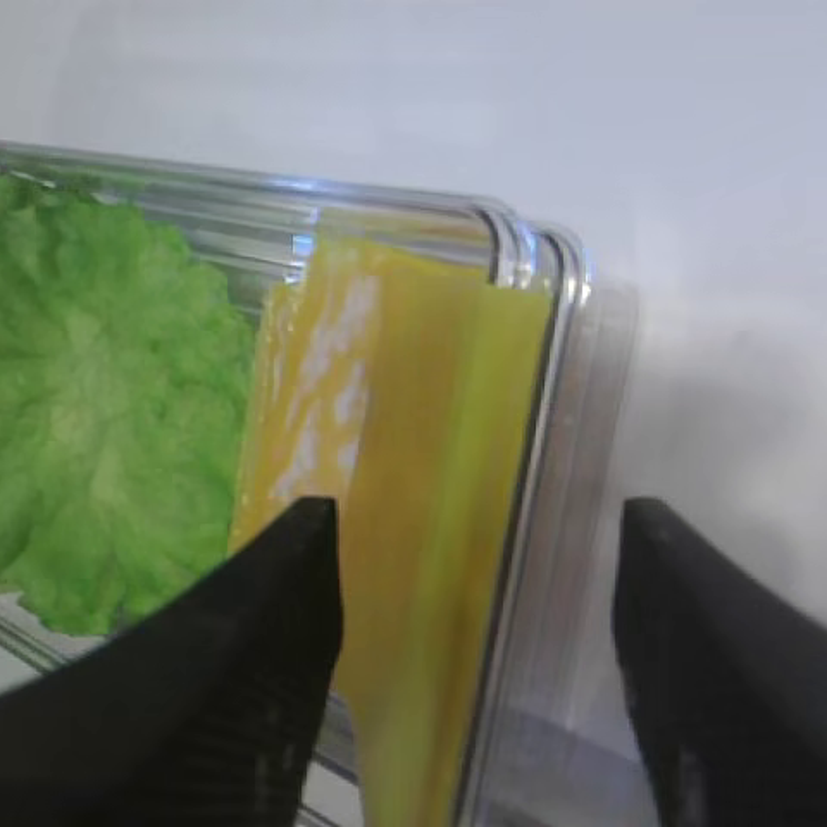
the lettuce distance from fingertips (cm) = 16.4
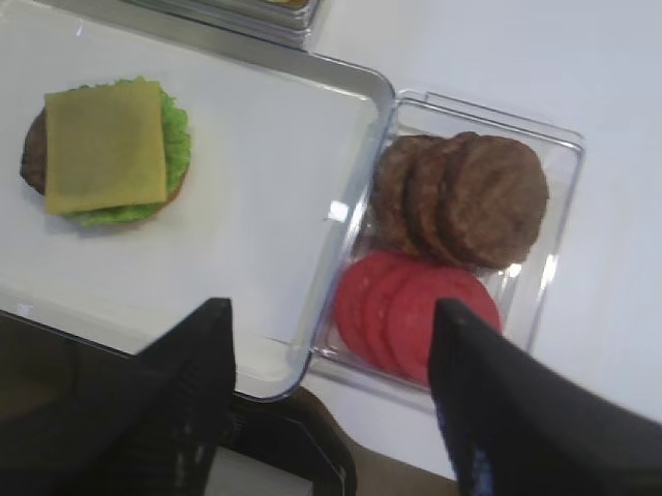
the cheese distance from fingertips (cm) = 29.8
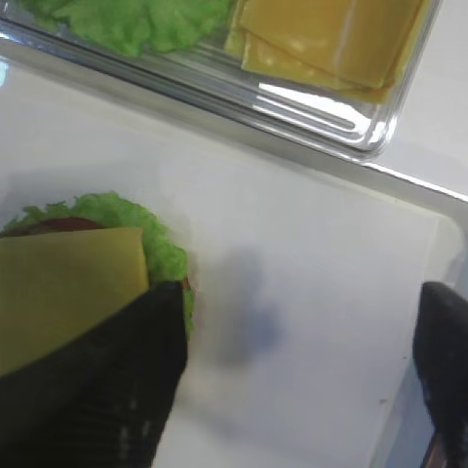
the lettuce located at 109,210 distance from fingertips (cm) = 16.5
